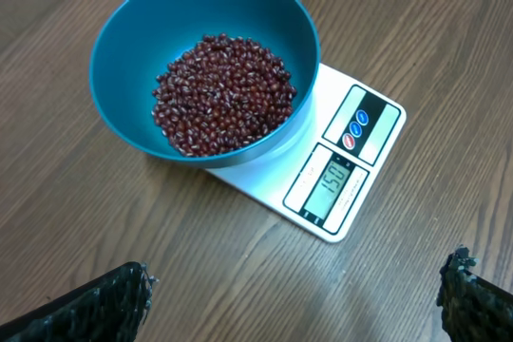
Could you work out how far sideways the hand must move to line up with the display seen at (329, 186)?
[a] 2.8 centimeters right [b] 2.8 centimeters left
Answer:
a
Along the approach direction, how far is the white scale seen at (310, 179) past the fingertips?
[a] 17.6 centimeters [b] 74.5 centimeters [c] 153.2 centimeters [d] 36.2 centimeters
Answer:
a
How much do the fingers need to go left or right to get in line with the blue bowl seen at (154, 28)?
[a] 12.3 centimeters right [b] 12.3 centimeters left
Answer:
b
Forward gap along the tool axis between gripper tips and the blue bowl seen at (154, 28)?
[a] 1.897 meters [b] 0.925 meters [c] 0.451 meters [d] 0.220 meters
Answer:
d
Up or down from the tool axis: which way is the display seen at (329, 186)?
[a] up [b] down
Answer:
b
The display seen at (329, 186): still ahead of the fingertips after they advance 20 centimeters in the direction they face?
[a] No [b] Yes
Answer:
a
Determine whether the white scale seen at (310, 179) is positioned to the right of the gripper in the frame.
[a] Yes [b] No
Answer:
a
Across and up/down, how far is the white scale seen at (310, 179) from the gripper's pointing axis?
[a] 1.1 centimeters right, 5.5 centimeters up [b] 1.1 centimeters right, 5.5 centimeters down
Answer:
b
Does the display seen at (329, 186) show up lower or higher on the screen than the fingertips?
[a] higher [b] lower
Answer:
a
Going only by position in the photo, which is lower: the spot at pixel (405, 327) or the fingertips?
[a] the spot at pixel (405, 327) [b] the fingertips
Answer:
a
